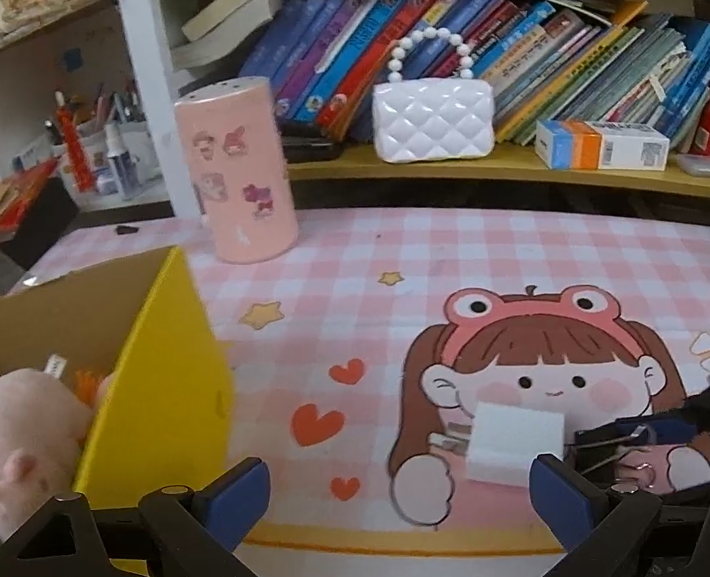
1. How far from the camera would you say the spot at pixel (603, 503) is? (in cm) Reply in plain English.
The depth is 9 centimetres.
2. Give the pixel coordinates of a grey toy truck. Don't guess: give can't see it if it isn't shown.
can't see it
